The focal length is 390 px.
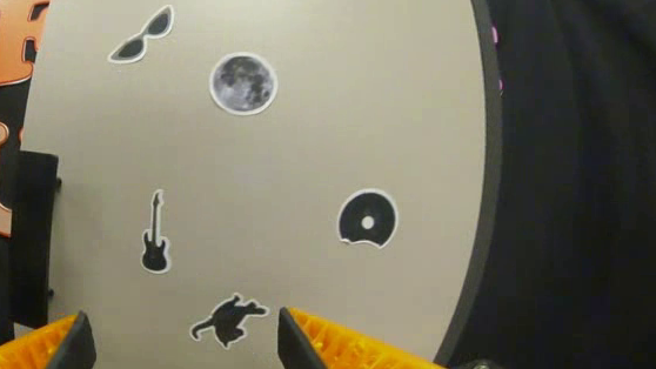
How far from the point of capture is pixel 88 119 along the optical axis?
25.2cm

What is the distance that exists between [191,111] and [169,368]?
0.252 metres

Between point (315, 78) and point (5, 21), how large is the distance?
0.890m

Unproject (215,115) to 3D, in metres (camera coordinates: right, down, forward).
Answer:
(-0.084, -0.059, 0.270)

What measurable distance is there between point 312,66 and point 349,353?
0.233 metres

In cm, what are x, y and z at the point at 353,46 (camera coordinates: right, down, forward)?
(2.7, -12.2, 28.6)

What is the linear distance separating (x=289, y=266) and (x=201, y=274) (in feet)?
0.226

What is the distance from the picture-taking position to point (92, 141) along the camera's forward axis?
254 mm

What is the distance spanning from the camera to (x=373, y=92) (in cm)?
29.0

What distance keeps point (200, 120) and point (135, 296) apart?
173mm

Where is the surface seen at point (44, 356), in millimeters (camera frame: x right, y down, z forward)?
(-90, 75, 92)

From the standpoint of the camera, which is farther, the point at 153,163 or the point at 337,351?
the point at 153,163

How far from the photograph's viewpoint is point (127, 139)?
25.9 cm

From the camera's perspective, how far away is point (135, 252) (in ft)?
0.867

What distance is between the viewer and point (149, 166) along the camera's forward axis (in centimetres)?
26.3

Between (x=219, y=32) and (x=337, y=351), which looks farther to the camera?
(x=219, y=32)

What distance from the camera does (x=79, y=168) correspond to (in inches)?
9.94

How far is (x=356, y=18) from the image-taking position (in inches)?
11.27

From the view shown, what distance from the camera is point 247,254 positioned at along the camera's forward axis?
0.917 ft

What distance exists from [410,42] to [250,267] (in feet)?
0.795

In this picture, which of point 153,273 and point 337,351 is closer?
point 337,351
